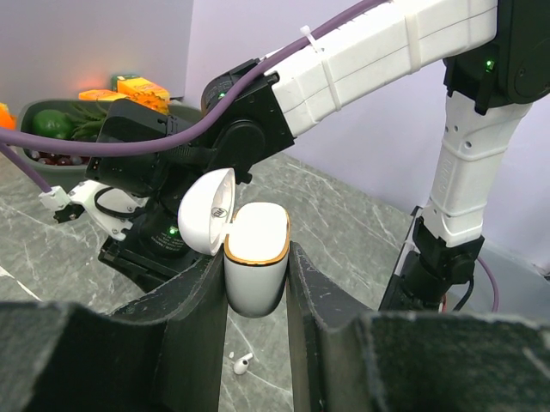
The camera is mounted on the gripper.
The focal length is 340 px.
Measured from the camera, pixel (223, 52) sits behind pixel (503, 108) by 0.551 m.
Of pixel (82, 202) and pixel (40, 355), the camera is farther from pixel (82, 202).
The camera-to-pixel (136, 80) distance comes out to 0.812 m.
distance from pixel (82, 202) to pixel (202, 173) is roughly 0.130 m
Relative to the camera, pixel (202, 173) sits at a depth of 0.279 m.
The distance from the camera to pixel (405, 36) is 0.253 m.
